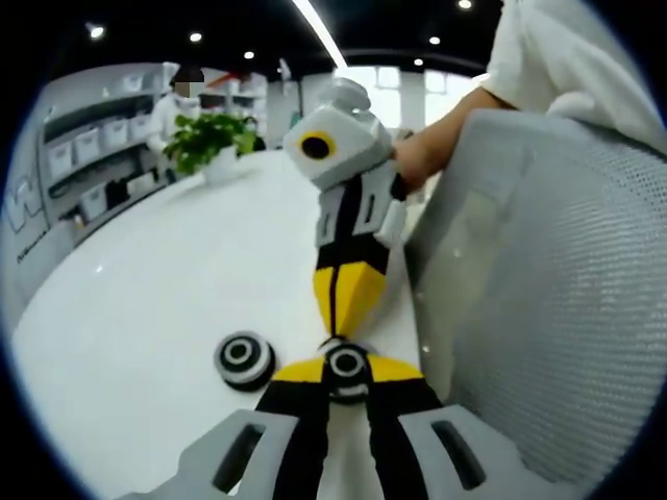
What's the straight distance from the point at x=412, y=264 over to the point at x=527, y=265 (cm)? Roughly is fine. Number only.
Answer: 16
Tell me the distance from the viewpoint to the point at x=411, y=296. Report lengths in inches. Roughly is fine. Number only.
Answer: 8
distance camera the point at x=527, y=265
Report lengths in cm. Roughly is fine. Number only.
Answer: 11
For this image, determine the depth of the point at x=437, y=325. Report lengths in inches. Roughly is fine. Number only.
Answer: 7
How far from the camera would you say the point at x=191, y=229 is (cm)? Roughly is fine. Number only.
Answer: 36
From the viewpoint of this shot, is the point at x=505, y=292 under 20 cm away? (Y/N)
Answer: Y.
